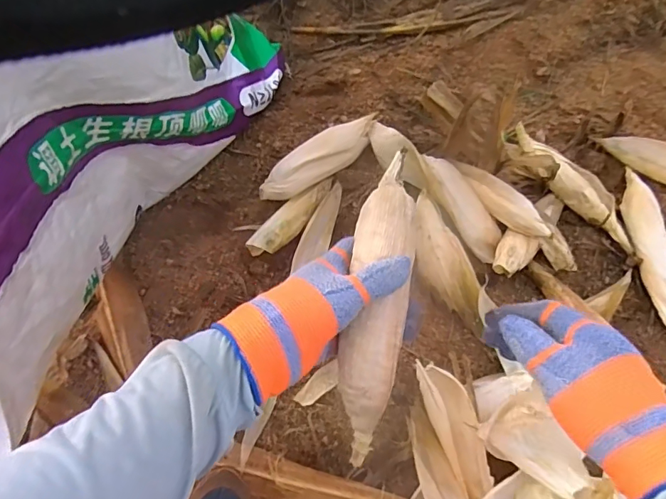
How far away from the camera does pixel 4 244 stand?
1.426ft

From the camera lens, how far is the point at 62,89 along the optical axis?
0.527 m

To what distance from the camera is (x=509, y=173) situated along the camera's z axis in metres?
0.884

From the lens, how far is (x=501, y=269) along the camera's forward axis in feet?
2.507

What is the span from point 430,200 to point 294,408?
0.423 metres

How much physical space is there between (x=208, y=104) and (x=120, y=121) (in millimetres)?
159

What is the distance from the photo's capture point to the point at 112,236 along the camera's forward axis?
69.2cm

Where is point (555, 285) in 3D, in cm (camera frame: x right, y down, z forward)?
(36.5, 5.9, 77.0)

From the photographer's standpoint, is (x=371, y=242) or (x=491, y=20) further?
(x=491, y=20)

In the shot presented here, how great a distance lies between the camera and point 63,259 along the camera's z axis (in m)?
0.548

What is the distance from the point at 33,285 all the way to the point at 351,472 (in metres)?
0.486

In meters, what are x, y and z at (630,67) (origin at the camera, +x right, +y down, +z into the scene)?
(0.648, -0.397, 1.020)

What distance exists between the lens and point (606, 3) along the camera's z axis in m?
1.076

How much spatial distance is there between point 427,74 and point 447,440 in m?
0.692

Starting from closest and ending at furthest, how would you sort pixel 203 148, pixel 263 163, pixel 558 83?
pixel 203 148 → pixel 263 163 → pixel 558 83

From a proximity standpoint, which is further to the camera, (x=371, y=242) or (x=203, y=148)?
(x=203, y=148)

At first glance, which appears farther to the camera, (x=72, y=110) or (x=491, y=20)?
(x=491, y=20)

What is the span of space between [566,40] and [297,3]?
60.6 centimetres

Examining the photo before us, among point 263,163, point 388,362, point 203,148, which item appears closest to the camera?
point 388,362

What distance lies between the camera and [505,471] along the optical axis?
642mm

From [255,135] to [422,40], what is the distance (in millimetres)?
481

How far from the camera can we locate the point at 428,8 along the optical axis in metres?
1.135

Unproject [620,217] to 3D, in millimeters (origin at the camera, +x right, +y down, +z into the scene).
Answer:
(507, -56, 829)
